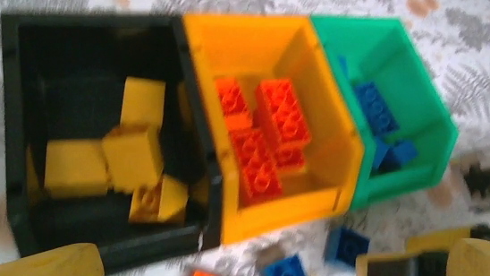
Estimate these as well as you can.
In the camera view, is neither 'the gripper is left of the smooth-sided yellow block @ (77, 173)' nor 'the smooth-sided yellow block @ (77, 173) is right of the gripper' false? Answer: No
Turn this picture through a half turn: is the smooth-sided yellow block @ (77, 173) then on the right or left of it? Answer: Right
If this photo were printed and then turned round through a full circle, which side would the yellow-orange lego @ (132, 151) be on, left or right? Answer: Left
Is the yellow-orange lego @ (132, 151) in the direction the gripper goes when it moves right in the camera image? Answer: No
